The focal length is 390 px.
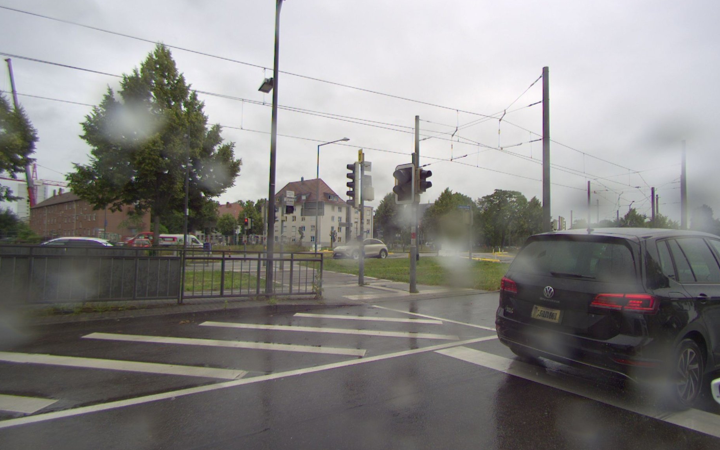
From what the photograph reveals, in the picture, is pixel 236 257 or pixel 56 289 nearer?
pixel 56 289

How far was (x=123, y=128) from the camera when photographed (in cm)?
2602

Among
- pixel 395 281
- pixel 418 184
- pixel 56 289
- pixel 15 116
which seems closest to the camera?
pixel 56 289

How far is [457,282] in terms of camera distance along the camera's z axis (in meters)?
11.3

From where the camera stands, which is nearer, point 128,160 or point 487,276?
point 487,276

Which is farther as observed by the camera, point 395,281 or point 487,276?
point 395,281

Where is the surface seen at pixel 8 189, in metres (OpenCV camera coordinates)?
(-22.20, -2.11, 24.19)

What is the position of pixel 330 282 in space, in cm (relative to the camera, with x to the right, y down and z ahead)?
(-90, 167, 1158)

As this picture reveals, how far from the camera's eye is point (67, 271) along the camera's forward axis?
6.05 m

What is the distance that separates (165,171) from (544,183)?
84.7ft

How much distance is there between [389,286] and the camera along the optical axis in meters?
10.7

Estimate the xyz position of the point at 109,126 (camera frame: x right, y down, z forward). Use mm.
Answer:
(-16095, -6108, 24747)

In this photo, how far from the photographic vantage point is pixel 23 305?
5.82 meters

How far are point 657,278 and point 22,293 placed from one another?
8089mm

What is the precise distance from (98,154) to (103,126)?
3704mm

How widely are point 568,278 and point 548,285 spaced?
17 centimetres

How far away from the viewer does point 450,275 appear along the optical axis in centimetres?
1294

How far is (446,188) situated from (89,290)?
7492cm

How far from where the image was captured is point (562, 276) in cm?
339

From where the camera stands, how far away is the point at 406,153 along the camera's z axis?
1016 centimetres

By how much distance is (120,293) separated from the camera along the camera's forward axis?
21.2 feet

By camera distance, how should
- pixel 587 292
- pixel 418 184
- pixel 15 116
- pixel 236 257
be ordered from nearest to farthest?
pixel 587 292 < pixel 236 257 < pixel 418 184 < pixel 15 116

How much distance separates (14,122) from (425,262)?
26.1 metres
